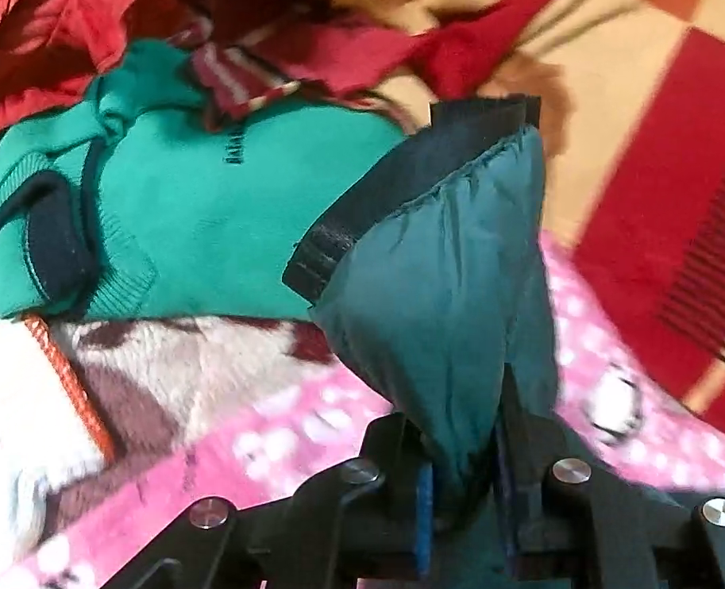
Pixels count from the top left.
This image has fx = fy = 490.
closer to camera (point 160,232 vs point 416,480) - Point 416,480
the pink sheet located at 275,434 vs point 323,83 closest - The pink sheet located at 275,434
point 635,481 distance to camera - 225 mm
distance point 416,480 to the pink sheet located at 275,434 - 126 mm
